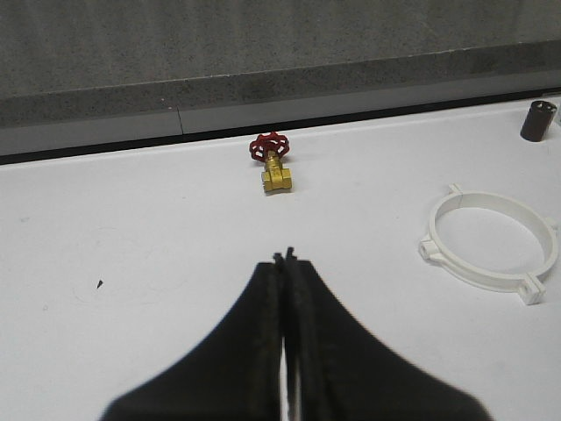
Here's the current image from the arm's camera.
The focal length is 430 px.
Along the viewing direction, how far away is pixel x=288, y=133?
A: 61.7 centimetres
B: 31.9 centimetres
A
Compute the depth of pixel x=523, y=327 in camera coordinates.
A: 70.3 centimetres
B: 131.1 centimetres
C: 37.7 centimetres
C
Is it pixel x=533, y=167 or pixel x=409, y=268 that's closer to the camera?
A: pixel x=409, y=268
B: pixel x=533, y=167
A
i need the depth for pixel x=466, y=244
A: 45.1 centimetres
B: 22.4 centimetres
A
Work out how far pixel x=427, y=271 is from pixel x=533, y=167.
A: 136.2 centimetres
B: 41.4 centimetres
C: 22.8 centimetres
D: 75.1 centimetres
C
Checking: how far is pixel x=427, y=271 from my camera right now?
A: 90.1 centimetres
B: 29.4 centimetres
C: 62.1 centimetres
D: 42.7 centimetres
D
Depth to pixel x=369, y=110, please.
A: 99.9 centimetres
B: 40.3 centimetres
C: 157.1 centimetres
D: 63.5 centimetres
D
